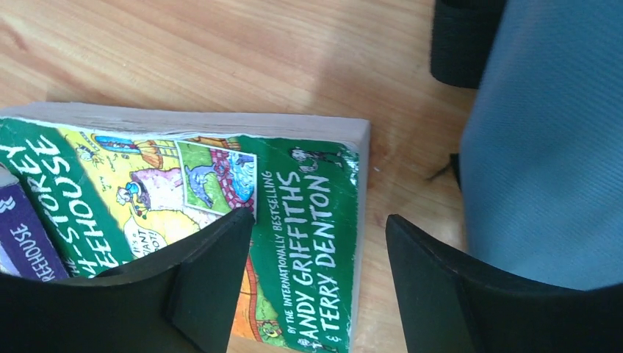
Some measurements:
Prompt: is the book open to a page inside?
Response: no, it's closed.

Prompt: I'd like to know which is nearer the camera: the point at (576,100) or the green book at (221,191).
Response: The closer one is the point at (576,100).

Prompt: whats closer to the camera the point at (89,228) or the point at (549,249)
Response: Pretty sure it's the point at (549,249).

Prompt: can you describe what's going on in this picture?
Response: a green paperback with colorful cartoon art is lying on a wooden surface, with two dark gripper fingers in front of it. there's something blue with a fabric-like look on the right, a black object near the top, and a purple item with white lettering at the left edge.

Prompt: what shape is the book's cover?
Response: it's rectangular.

